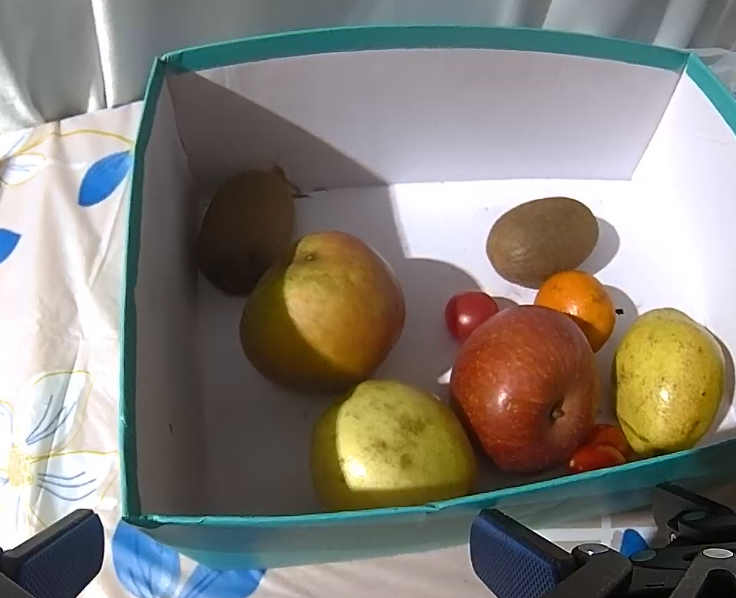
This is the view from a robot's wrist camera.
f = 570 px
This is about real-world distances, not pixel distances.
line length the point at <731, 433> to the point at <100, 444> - 32.7 cm
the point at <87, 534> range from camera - 11.0 cm
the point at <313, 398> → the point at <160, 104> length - 15.0 cm
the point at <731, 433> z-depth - 26.1 cm
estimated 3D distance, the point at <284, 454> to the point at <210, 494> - 3.7 cm
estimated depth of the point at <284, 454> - 24.4 cm
